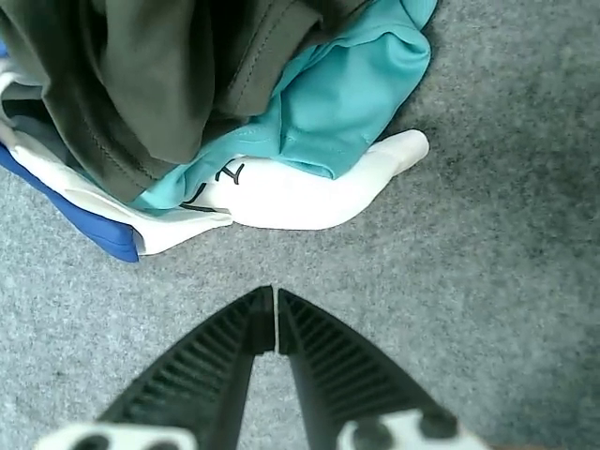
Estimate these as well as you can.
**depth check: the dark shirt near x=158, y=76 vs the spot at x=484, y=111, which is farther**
spot at x=484, y=111

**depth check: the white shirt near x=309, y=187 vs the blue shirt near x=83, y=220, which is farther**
blue shirt

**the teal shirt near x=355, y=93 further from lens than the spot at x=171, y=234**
no

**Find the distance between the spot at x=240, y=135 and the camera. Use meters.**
0.198

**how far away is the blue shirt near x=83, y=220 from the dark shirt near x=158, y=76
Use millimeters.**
152

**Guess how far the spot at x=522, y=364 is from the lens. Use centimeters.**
22.6

